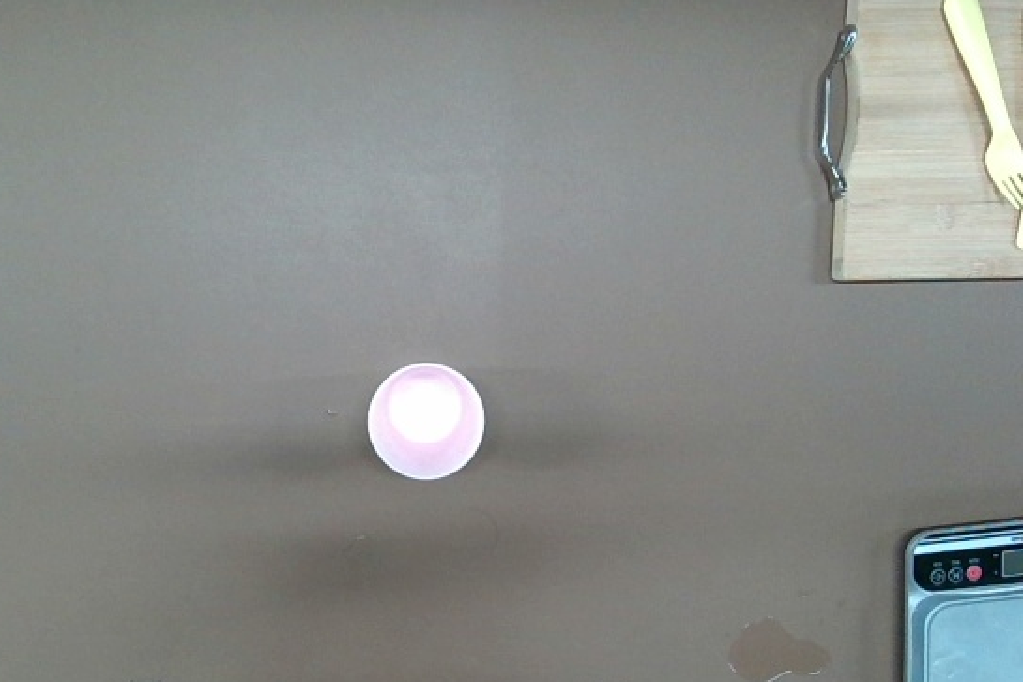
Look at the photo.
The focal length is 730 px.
the cup real width: 8.5 cm
the cup observed depth: 54.8 cm
